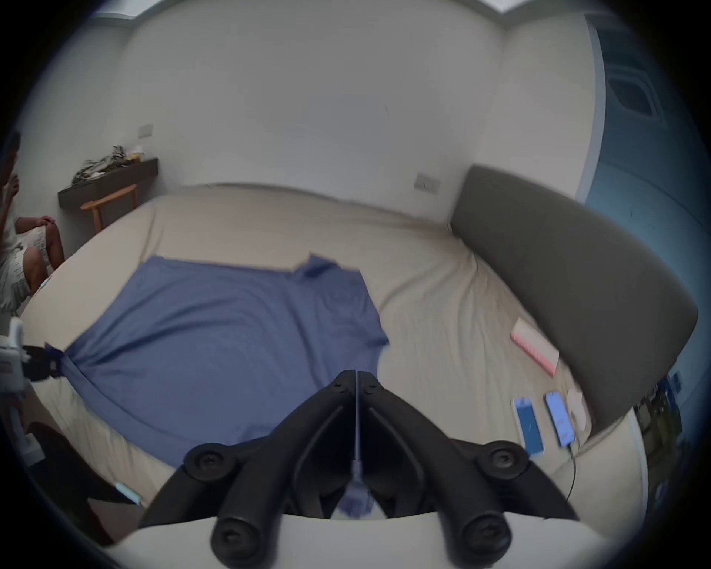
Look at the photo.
<question>How far is point (328, 193) from me, looking through this camera, in centimetres? Number only.</question>
<answer>128.6</answer>
<question>How far is point (310, 184) from me, looking through this camera, in centimetres? Number only.</question>
<answer>123.8</answer>
<question>How far is point (473, 422) from me, looking through this camera, in centimetres? Number only.</question>
<answer>30.6</answer>
<question>How far is point (323, 282) from me, looking through this camera, in centimetres? Number only.</question>
<answer>54.4</answer>
<question>How far is point (471, 137) from me, looking through this camera, in centimetres? Number only.</question>
<answer>105.4</answer>
<question>How far is point (365, 178) from me, looking through this camera, in centimetres? Number only.</question>
<answer>123.8</answer>
<question>Distance between point (471, 137) and point (365, 178) please
(Unit: centimetres) Number only.</question>
<answer>80.3</answer>
<question>How far does the camera sit from point (331, 301), in centimetres? Number only.</question>
<answer>49.6</answer>
